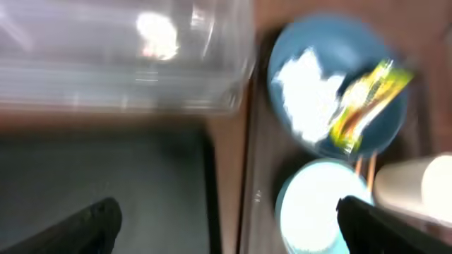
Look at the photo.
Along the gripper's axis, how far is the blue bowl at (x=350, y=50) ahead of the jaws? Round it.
11 inches
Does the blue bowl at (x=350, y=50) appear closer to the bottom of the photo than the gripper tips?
no
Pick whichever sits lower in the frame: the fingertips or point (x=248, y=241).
point (x=248, y=241)
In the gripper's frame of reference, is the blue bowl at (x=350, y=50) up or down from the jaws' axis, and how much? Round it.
up: 1 inch
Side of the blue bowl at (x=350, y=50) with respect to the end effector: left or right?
right
